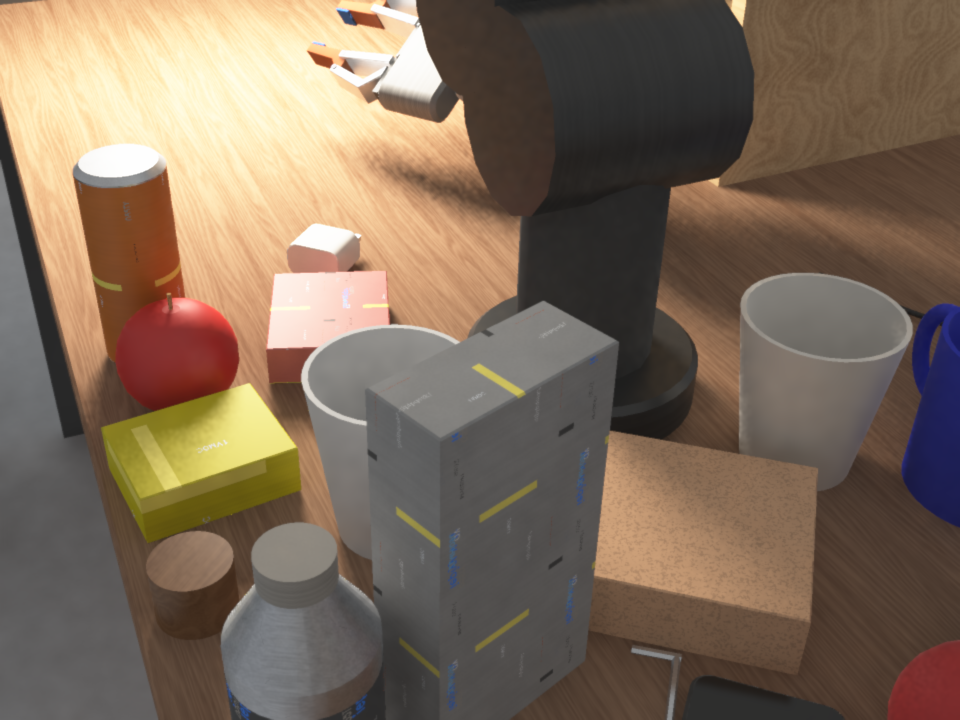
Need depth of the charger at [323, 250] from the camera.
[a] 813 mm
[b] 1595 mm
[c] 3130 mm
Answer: a
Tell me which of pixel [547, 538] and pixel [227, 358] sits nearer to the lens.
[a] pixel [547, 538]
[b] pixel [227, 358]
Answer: a
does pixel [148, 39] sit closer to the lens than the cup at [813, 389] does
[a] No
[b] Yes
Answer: a
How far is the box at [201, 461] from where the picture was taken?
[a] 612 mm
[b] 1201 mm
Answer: a
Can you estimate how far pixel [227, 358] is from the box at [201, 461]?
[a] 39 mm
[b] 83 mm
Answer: b
